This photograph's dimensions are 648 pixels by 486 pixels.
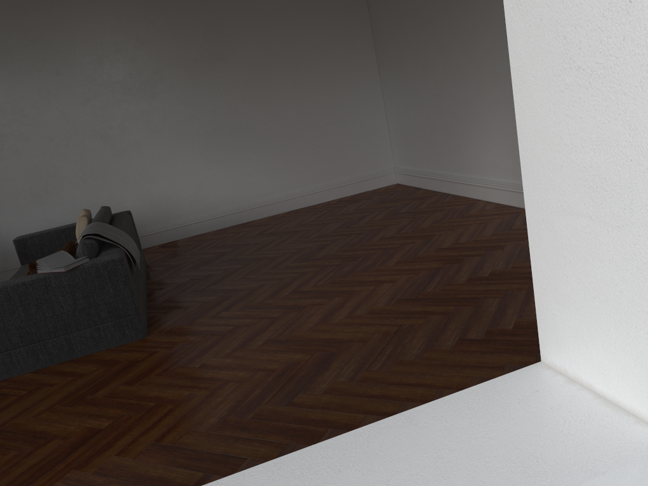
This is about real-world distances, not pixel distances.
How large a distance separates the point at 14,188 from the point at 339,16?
4733 mm

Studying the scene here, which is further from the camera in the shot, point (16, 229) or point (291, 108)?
point (291, 108)

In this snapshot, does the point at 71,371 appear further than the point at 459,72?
No

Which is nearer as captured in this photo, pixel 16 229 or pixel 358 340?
pixel 358 340

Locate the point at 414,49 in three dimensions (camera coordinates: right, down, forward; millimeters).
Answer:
(1101, -2352, 6881)

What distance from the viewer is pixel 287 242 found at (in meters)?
6.20

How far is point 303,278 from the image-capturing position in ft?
15.8

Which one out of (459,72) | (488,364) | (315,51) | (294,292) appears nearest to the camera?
(488,364)

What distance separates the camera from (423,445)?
89cm

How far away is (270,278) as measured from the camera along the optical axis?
197 inches

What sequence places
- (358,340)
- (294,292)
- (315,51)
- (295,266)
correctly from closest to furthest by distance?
(358,340)
(294,292)
(295,266)
(315,51)

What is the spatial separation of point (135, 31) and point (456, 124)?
13.3 ft

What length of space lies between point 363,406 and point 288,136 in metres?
5.63

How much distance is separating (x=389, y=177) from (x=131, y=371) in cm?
551

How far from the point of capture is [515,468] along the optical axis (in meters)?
0.80

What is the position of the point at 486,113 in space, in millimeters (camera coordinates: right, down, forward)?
(1667, -1331, 5804)

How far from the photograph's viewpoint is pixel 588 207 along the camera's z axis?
842 mm

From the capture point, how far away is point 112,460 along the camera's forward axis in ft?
8.71

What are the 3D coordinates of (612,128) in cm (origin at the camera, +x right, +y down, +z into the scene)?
(39, -15, 76)

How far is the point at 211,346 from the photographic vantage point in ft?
12.3

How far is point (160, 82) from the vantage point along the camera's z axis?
7.18 m

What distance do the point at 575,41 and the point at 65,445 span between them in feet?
9.81

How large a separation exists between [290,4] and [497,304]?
5.54 meters
